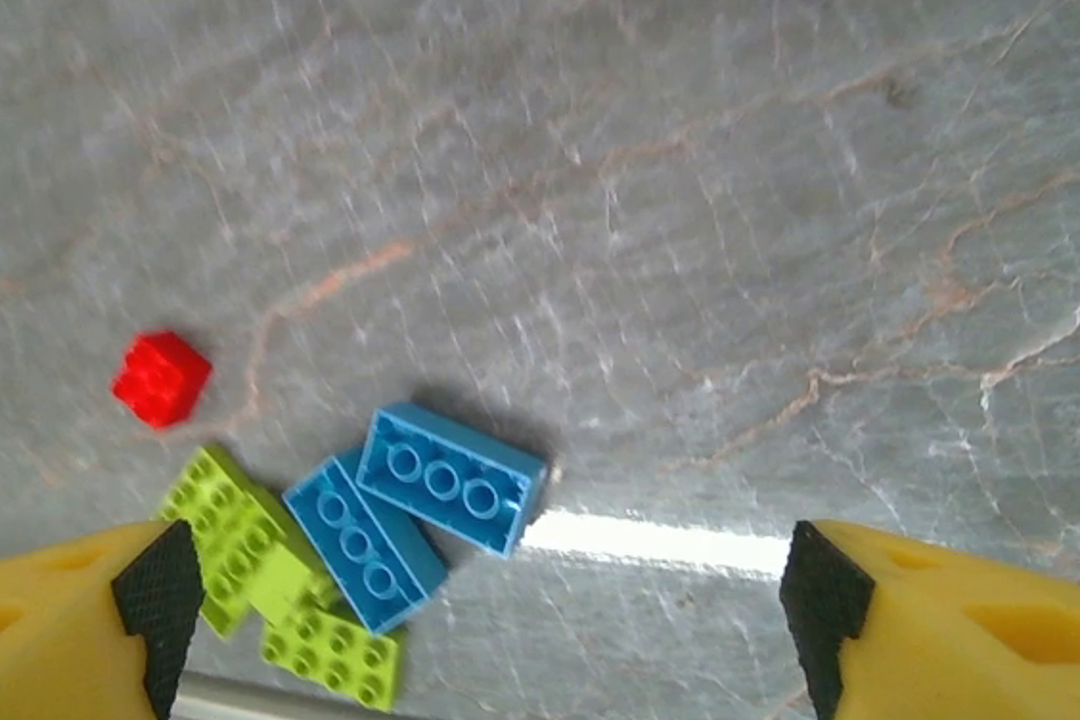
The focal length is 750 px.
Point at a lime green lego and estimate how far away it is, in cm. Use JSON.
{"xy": [328, 648], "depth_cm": 30.4}
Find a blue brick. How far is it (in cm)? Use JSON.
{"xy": [472, 485], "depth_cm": 26.5}
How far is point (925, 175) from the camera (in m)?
0.227
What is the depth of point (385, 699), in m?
0.299
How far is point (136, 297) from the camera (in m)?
0.351
